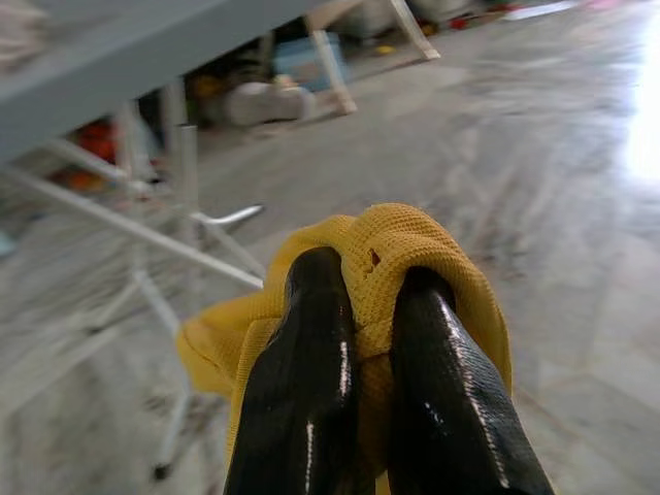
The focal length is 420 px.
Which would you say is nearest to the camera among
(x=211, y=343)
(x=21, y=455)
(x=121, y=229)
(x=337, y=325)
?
(x=337, y=325)

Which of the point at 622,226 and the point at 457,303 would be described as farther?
the point at 622,226

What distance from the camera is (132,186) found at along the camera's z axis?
0.946 meters

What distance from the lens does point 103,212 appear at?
64.6 cm

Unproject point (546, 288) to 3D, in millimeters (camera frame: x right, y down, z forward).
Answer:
(472, 90, 920)

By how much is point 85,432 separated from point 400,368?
1.095 m

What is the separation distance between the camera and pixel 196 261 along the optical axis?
758 millimetres

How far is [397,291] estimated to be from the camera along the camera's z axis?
2.70 inches

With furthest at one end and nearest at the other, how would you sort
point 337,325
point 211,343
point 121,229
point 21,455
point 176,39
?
point 21,455 → point 121,229 → point 176,39 → point 211,343 → point 337,325

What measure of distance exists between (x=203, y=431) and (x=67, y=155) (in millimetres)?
634

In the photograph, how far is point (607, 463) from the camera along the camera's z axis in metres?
0.735

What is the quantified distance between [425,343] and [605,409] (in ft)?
2.983

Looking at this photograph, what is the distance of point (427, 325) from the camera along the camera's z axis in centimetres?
6.2

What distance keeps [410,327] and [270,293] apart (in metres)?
0.057

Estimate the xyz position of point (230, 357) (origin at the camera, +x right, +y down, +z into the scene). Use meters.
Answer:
(-0.027, 0.030, 0.115)

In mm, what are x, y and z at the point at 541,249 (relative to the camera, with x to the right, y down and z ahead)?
(501, 4, 995)

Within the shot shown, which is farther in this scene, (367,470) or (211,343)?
(211,343)

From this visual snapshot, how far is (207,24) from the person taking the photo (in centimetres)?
39.0

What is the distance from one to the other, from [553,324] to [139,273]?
94.4cm

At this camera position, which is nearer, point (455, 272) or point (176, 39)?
point (455, 272)

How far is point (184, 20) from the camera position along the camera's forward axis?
14.86 inches

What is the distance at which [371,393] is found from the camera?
0.210 ft
